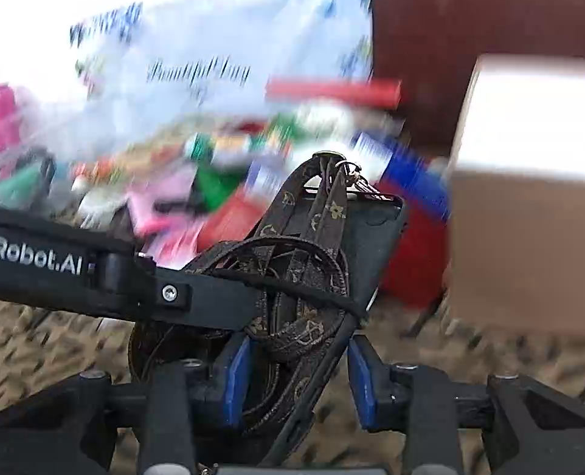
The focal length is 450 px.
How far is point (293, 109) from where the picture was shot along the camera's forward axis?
425 millimetres

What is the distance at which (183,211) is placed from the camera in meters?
0.41

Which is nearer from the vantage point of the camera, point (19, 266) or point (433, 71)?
point (19, 266)

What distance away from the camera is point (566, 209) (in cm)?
20.1

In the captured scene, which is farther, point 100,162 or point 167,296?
point 100,162

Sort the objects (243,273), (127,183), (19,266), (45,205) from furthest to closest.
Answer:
(45,205) > (127,183) > (243,273) > (19,266)

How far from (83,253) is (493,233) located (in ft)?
0.66

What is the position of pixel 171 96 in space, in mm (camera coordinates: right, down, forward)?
(-172, -199, 606)

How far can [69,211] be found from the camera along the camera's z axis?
0.56 meters

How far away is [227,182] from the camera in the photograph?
0.42 metres

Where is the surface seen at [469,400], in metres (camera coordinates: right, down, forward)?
(0.036, 0.034, 0.084)

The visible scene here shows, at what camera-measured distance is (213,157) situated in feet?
1.29

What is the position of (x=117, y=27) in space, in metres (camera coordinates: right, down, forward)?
(-0.259, -0.309, 0.581)

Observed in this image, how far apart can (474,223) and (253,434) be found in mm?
165

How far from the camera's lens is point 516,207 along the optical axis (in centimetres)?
21.4

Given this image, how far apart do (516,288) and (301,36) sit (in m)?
0.39

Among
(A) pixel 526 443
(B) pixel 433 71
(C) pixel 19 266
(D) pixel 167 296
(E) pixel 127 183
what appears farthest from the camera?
(B) pixel 433 71

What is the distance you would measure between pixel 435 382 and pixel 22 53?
878mm

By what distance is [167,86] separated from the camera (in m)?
0.60

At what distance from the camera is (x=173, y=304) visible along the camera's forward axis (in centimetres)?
12.6

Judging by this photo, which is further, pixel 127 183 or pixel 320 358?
pixel 127 183

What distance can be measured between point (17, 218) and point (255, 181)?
239 mm

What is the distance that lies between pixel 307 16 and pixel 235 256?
0.41 m
